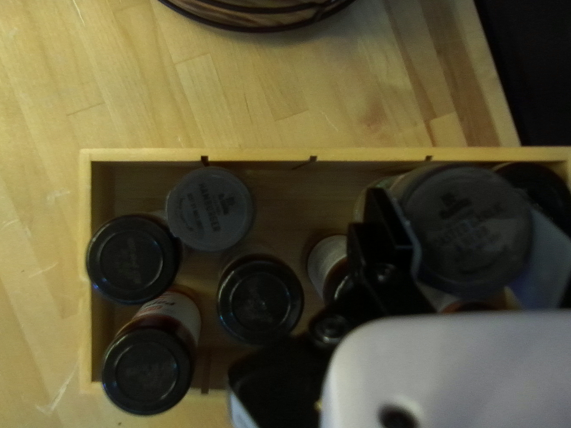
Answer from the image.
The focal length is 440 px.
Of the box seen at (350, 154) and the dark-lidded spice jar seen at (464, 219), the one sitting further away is the box.
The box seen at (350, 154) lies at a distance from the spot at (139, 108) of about 169mm.
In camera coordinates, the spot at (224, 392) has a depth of 254mm.
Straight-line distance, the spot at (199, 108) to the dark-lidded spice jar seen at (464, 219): 237mm.
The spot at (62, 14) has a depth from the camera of 312mm.
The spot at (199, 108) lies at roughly 327mm from the camera.
